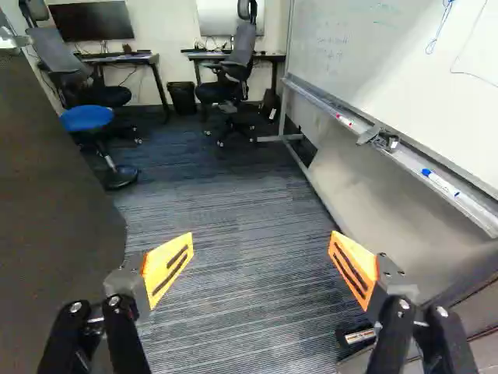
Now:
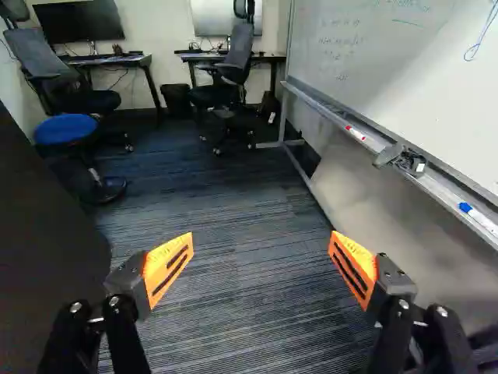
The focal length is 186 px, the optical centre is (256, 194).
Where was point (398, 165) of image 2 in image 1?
[376, 143]
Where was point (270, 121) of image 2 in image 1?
[271, 117]
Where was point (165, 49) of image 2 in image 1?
[172, 48]
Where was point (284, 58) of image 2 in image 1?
[284, 56]
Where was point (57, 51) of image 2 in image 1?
[71, 49]
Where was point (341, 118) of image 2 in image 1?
[333, 109]
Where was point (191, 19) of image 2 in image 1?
[196, 20]
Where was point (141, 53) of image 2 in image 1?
[149, 52]
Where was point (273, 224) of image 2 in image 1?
[273, 208]
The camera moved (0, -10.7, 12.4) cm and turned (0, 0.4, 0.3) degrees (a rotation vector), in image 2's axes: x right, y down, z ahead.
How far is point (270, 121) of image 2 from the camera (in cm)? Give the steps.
In image 1: (271, 117)
Lens distortion: small
With the camera's turn undone = (271, 117) rotated by (0, -0.4, -0.3) degrees = (269, 117)
Disparity in y = 117 − 121 = -4 px, too small to triangulate
Depth by eye ≈ 254.0 cm
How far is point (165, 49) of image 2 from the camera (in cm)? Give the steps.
In image 1: (172, 48)
Lens distortion: small
With the camera's turn undone = (172, 48) rotated by (0, -0.4, -0.3) degrees = (170, 48)
Disparity in x = 170 − 165 = 5 px, too small to triangulate
Depth by eye ≈ 239.3 cm
